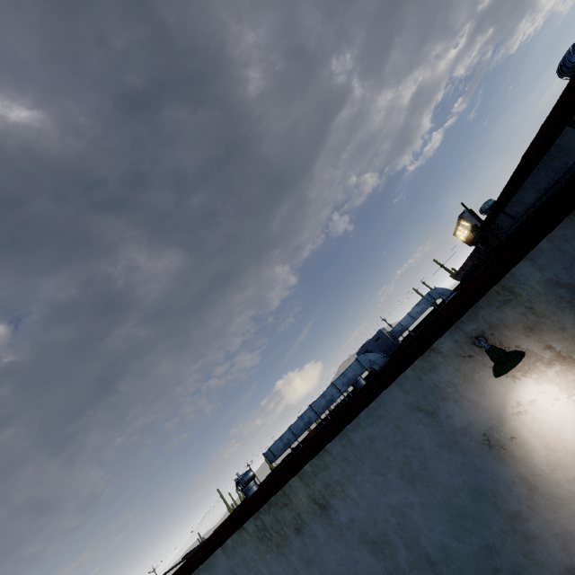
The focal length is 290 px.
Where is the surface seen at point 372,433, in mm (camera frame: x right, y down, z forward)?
(1369, 2355, 4637)

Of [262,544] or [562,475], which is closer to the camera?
[562,475]

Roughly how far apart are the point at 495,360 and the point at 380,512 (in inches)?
119

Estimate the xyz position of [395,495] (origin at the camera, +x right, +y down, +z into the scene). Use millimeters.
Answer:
(1670, 3207, 4434)

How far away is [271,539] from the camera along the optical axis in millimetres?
5324

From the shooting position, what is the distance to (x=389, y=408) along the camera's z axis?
14.9ft

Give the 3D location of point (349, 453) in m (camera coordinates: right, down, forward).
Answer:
(1.02, 2.76, 4.79)

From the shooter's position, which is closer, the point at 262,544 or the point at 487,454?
the point at 487,454

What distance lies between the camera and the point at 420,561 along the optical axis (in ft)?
13.9

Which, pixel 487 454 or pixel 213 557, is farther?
pixel 213 557

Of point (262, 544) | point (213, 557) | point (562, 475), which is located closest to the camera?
point (562, 475)

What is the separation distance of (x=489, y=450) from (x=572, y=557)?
136cm

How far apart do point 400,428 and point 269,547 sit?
3489 mm

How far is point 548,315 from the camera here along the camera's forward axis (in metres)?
3.74

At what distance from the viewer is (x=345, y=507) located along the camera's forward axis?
4762 millimetres

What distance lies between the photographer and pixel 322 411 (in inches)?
322

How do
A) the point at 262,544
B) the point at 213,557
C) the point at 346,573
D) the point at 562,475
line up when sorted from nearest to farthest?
the point at 562,475 < the point at 346,573 < the point at 262,544 < the point at 213,557

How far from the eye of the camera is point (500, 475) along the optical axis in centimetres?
387

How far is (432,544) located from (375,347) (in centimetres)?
707

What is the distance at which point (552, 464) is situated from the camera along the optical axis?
143 inches

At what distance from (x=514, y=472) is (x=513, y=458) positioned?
17 centimetres

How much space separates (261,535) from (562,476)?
4.90m

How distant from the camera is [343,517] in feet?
15.6
